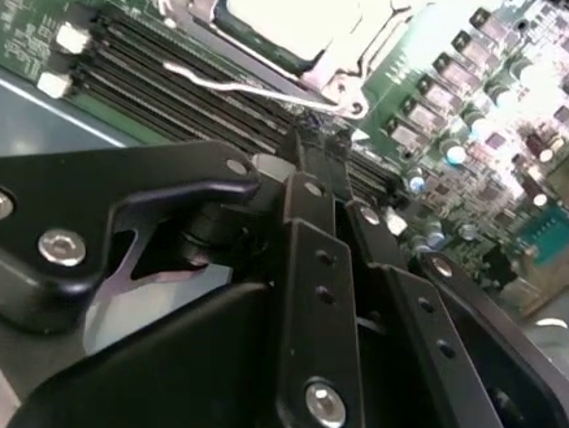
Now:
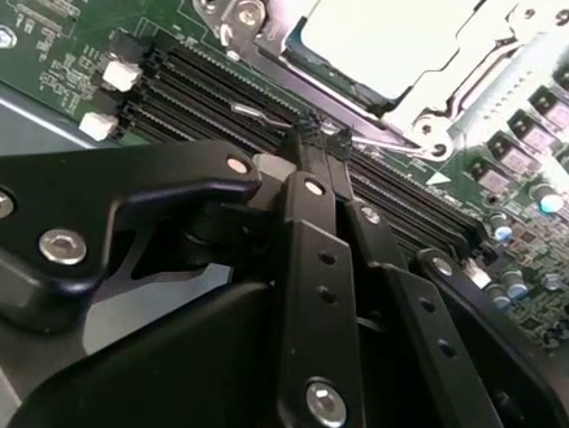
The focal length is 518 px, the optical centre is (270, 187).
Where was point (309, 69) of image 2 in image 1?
[237, 35]
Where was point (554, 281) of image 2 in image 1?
[470, 232]
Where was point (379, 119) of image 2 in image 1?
[300, 79]
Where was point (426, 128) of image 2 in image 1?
[341, 87]
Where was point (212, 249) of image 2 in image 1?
on the gripper
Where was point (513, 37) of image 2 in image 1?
[409, 5]
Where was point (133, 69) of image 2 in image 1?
[83, 34]
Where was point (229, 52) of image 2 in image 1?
[166, 20]
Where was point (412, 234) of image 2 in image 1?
hidden
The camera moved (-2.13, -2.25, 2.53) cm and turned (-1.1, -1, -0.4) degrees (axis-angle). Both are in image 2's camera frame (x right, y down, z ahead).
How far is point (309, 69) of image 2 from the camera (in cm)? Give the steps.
Same point in image 1: (237, 35)
Lens distortion: small
With the camera's turn undone = (237, 35) rotated by (1.1, 1, 0.4) degrees = (247, 24)
Parallax in x = 247 - 309 = -62 px
Pixels from centre = 247 - 270 = -23 px
Depth = (focal length * move right - pixels from centre * move ahead) / parallax = (518 * (-2.13) - (-23) * 2.53) / (-62) = (-1103.34 - (-58.19)) / (-62) = -1045.15 / (-62) = 16.9 cm
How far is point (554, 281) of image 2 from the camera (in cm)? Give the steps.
Same point in image 1: (470, 232)
Lens distortion: small
With the camera's turn undone = (470, 232) rotated by (1.1, 1, 0.4) degrees = (480, 224)
Parallax in x = 480 - 554 = -74 px
Pixels from centre = 480 - 270 = 210 px
Depth = (focal length * move right - pixels from centre * move ahead) / parallax = (518 * (-2.13) - 210 * 2.53) / (-74) = (-1103.34 - 531.3) / (-74) = -1634.64 / (-74) = 22.1 cm
